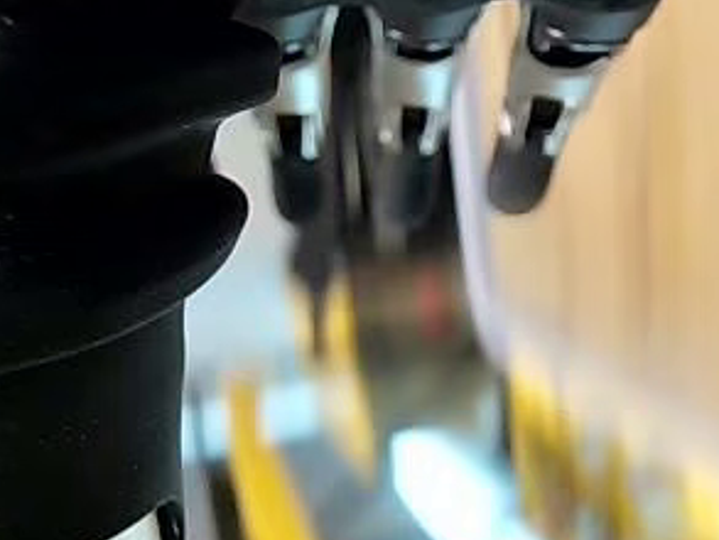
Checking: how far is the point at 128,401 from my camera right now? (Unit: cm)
Approximately 6.4 cm.
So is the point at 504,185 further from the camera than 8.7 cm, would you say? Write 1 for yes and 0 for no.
1
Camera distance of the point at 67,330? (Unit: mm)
Approximately 54 mm.
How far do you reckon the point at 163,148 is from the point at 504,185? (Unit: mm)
Approximately 127 mm.
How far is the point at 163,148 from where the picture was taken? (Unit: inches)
Approximately 2.4 in.
